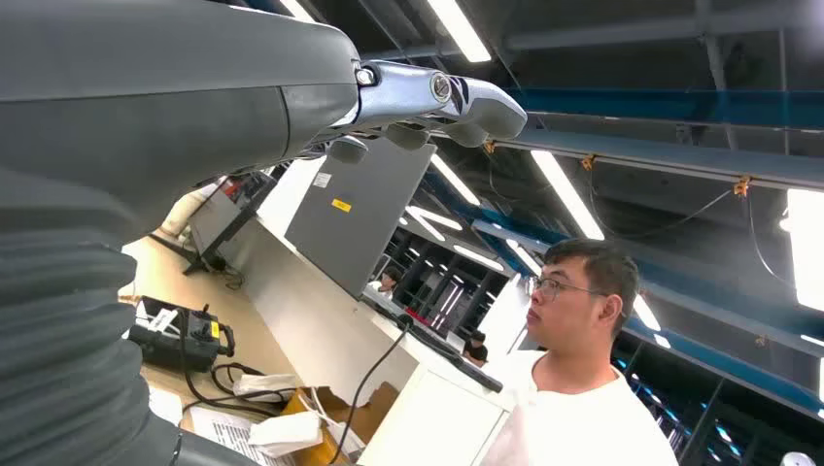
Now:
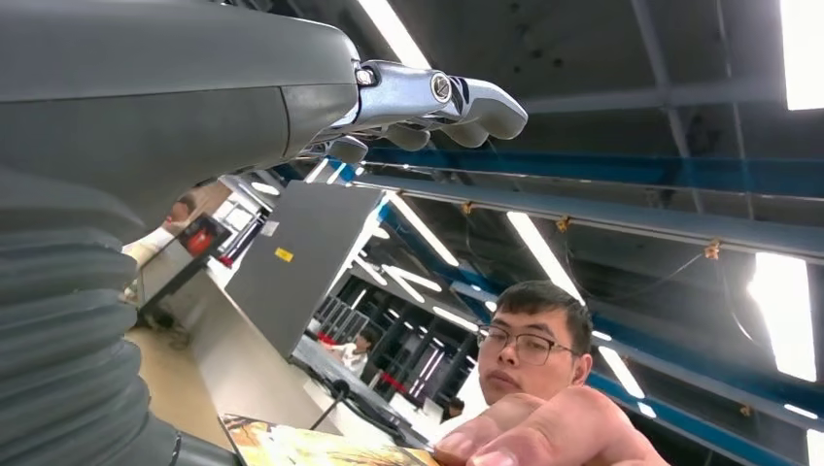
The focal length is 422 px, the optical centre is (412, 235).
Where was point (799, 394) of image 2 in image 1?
[816, 325]
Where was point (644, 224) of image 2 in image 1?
[672, 161]
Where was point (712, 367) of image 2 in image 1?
[731, 301]
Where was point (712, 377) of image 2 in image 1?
[730, 310]
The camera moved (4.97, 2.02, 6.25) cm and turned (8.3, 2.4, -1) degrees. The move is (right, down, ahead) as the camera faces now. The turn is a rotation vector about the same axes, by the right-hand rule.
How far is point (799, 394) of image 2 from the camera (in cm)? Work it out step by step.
In image 1: (816, 325)
Lens distortion: small
With the camera's turn undone = (816, 325) rotated by (-8.3, -2.4, 1) degrees = (797, 394)
Shift in x = 797 - 799 = -2 px, too small to triangulate
Estimated depth: about 318.1 cm
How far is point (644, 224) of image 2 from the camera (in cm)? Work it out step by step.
In image 1: (672, 161)
Lens distortion: small
With the camera's turn undone = (672, 161) rotated by (-8.3, -2.4, 1) degrees = (646, 228)
Shift in y = 228 - 224 = 4 px, too small to triangulate
Estimated depth: about 244.1 cm
